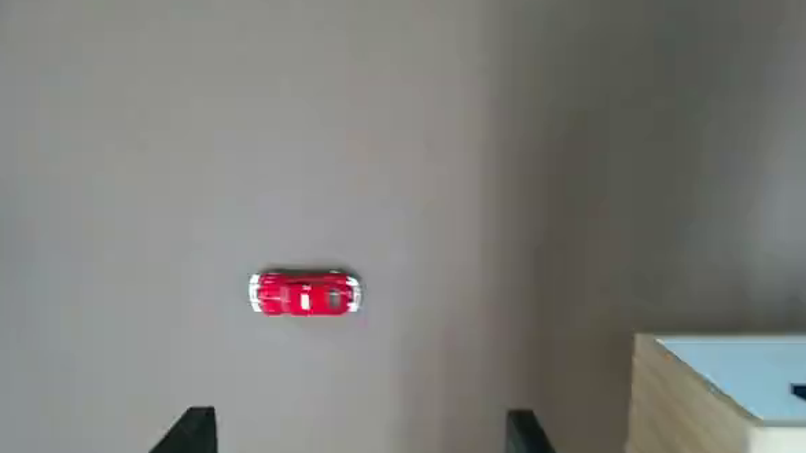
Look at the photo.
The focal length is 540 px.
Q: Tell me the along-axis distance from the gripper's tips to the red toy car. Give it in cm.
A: About 40.6 cm
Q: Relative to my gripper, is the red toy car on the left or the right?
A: Left
